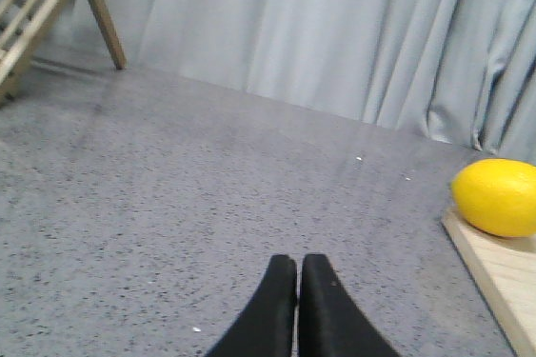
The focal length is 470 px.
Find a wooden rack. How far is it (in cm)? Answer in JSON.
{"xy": [38, 2], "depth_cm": 50.7}
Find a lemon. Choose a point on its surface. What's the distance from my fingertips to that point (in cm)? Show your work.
Where the fingertips would meet: pixel (298, 287), depth ≈ 11.6 cm
Lemon: pixel (506, 196), depth ≈ 38.0 cm
Ahead = object depth − fingertip depth = 38.0 − 11.6 = 26.4 cm
Right of the fingertips ≈ 16.7 cm
Down from the fingertips ≈ 0.1 cm
Distance = √(ahead² + right² + down²) = √(26.4² + 16.7² + 0.1²) = 31.2 cm
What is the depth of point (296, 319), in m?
0.111
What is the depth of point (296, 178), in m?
0.477
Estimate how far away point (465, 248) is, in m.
0.390
